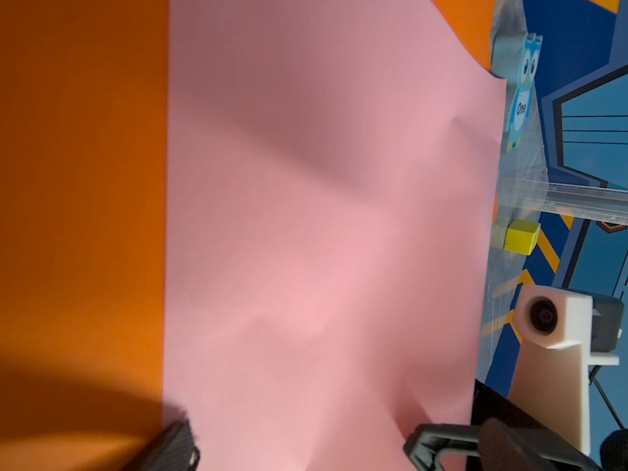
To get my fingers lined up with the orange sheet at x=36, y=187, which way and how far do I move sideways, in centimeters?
5.7 cm to the left
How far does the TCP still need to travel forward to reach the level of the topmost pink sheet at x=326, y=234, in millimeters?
40 mm
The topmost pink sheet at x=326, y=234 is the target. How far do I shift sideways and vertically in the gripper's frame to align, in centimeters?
0.4 cm to the left, then 4.8 cm up
